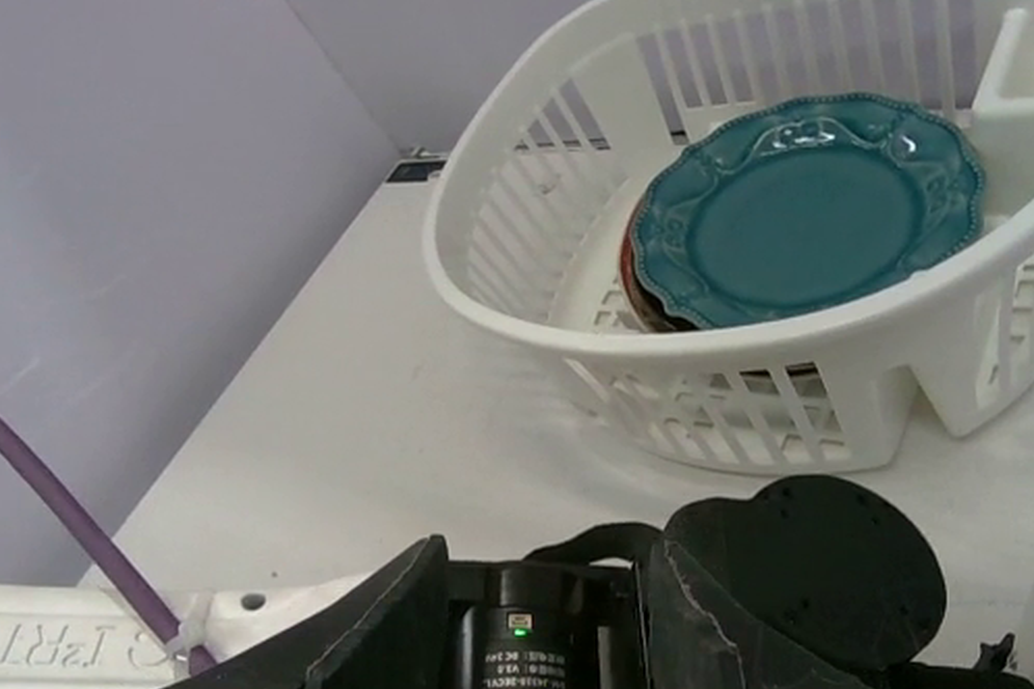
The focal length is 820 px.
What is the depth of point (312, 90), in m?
0.903
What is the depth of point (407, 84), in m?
0.886
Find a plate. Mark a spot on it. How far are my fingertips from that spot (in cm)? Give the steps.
Where the fingertips would meet: pixel (547, 557), depth ~ 14.9 cm
Plate: pixel (810, 204), depth ~ 49.8 cm
Forward = object depth - fingertip depth = 49.8 - 14.9 = 34.9 cm
Right of the fingertips ~ 14.7 cm
Down from the fingertips ~ -17.8 cm
Total distance = sqrt(forward**2 + right**2 + down**2) = sqrt(34.9**2 + 14.7**2 + (-17.8)**2) = 41.8 cm
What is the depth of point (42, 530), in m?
0.781
